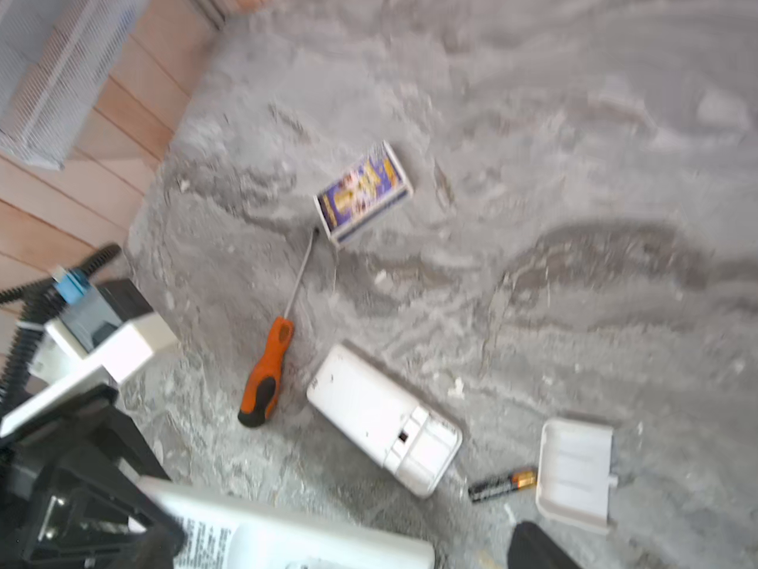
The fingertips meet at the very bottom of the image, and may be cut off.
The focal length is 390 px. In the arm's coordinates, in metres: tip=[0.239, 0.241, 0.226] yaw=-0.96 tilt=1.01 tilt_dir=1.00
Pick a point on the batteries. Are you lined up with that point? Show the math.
Batteries: pixel (503, 484)
Spot straight below the gripper: (495, 527)
Gap right in the picture ≈ 0.010 m
Gap up in the picture ≈ 0.023 m
Picture right, in the arm's axes = (cos(yaw), sin(yaw)) = (cos(-0.96), sin(-0.96)) = (0.574, -0.819)
Picture up, in the arm's axes = (-sin(yaw), cos(yaw)) = (0.819, 0.574)
Move = gap right × picture right + gap up × picture up = 0.010 × (0.574, -0.819) + 0.023 × (0.819, 0.574) = (0.025, 0.005) m
Target = tip + move = (0.239, 0.241) + (0.025, 0.005) = (0.264, 0.246) m
Distance to move = √(0.025² + 0.005²) = 0.025 m
Lined up (within 0.02 m)? 0.025 ≥ 0.02, so no
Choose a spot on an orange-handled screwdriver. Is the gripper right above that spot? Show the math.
Orange-handled screwdriver: pixel (265, 380)
Spot straight below the gripper: (495, 527)
Gap right in the picture ≈ -0.177 m
Gap up in the picture ≈ 0.114 m
Picture right, in the arm's axes = (cos(yaw), sin(yaw)) = (cos(-0.96), sin(-0.96)) = (0.574, -0.819)
Picture up, in the arm's axes = (-sin(yaw), cos(yaw)) = (0.819, 0.574)
Move = gap right × picture right + gap up × picture up = -0.177 × (0.574, -0.819) + 0.114 × (0.819, 0.574) = (-0.008, 0.210) m
Target = tip + move = (0.239, 0.241) + (-0.008, 0.210) = (0.231, 0.451) m
Distance to move = √((-0.008)² + 0.210²) = 0.210 m
Lined up (within 0.02 m)? 0.210 ≥ 0.02, so no
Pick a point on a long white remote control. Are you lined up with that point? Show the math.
Long white remote control: pixel (305, 557)
Spot straight below the gripper: (495, 527)
Gap right in the picture ≈ -0.086 m
Gap up in the picture ≈ -0.013 m
Picture right, in the arm's axes = (cos(yaw), sin(yaw)) = (cos(-0.96), sin(-0.96)) = (0.574, -0.819)
Picture up, in the arm's axes = (-sin(yaw), cos(yaw)) = (0.819, 0.574)
Move = gap right × picture right + gap up × picture up = -0.086 × (0.574, -0.819) + (-0.013) × (0.819, 0.574) = (-0.060, 0.063) m
Target = tip + move = (0.239, 0.241) + (-0.060, 0.063) = (0.179, 0.304) m
Distance to move = √((-0.060)² + 0.063²) = 0.087 m
Lined up (within 0.02 m)? 0.087 ≥ 0.02, so no
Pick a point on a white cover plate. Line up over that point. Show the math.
White cover plate: pixel (576, 474)
Spot straight below the gripper: (495, 527)
Gap right in the picture ≈ 0.053 m
Gap up in the picture ≈ 0.027 m
Picture right, in the arm's axes = (cos(yaw), sin(yaw)) = (cos(-0.96), sin(-0.96)) = (0.574, -0.819)
Picture up, in the arm's axes = (-sin(yaw), cos(yaw)) = (0.819, 0.574)
Move = gap right × picture right + gap up × picture up = 0.053 × (0.574, -0.819) + 0.027 × (0.819, 0.574) = (0.053, -0.028) m
Target = tip + move = (0.239, 0.241) + (0.053, -0.028) = (0.292, 0.213) m
Distance to move = √(0.053² + (-0.028)²) = 0.060 m
Lined up to begin with (within 0.02 m)? 0.060 ≥ 0.02, so no
